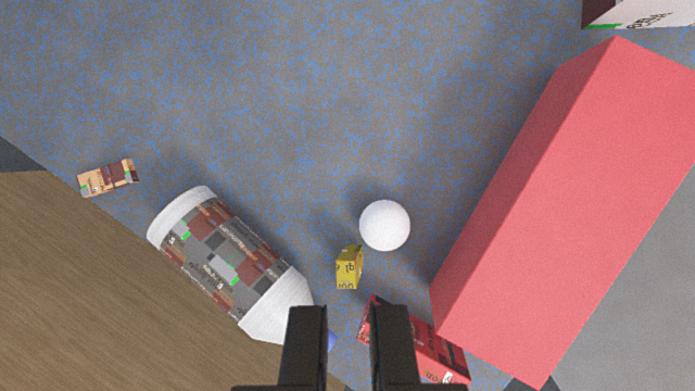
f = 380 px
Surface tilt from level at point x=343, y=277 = 0 deg
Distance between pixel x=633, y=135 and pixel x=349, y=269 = 20.5 centimetres
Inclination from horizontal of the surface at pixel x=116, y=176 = 0 deg
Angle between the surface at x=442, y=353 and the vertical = 0 deg
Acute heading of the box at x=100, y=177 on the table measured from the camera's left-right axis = 17 deg
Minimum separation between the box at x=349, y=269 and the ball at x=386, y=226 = 0.9 centimetres
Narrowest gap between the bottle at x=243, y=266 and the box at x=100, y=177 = 6.3 centimetres
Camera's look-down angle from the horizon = 79 deg
